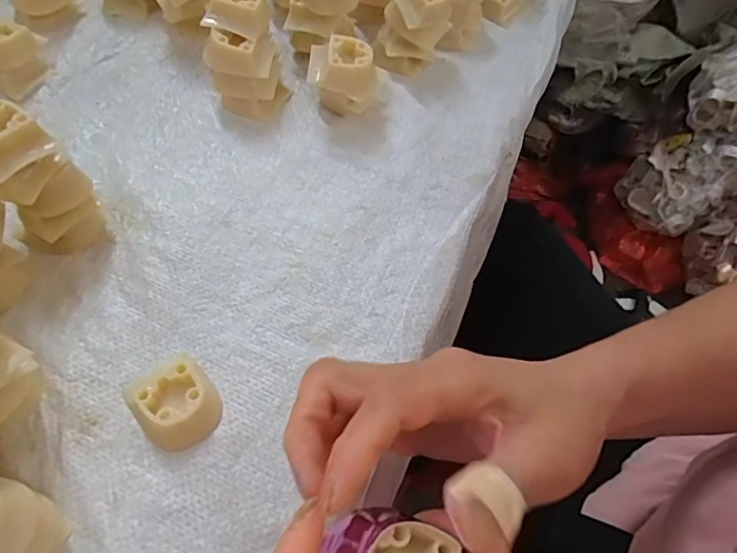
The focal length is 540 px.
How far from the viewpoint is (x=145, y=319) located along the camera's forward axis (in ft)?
0.96

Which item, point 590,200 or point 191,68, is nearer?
point 191,68

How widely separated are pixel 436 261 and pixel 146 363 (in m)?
0.17

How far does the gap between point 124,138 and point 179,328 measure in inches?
6.05

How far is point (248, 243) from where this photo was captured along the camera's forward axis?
12.83 inches

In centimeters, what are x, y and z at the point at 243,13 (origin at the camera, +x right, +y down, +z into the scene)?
(-8.1, -17.1, 34.8)

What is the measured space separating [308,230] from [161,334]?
0.11 m

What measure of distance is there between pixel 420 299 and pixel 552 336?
0.82 metres

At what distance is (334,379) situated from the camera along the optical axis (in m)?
0.21

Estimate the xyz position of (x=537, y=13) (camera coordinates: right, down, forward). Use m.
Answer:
(0.144, -0.224, 0.465)

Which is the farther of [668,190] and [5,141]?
[668,190]

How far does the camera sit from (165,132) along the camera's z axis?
1.207ft

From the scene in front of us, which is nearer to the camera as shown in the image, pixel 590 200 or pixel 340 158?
pixel 340 158

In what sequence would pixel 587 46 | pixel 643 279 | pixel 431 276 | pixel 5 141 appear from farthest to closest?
pixel 643 279 > pixel 587 46 > pixel 431 276 > pixel 5 141

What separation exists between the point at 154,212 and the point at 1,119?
0.09 metres

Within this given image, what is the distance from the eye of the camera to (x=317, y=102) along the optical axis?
39.1 centimetres

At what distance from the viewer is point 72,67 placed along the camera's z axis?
39.8cm

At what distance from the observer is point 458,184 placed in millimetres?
360

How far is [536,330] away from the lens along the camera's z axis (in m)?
1.07

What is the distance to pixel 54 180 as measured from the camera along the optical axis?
28.1 centimetres

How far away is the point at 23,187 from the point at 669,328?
33.0cm

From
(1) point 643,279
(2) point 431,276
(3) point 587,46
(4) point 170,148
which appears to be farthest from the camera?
(1) point 643,279

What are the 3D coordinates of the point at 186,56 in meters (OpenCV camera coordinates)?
(-0.144, -0.174, 0.420)
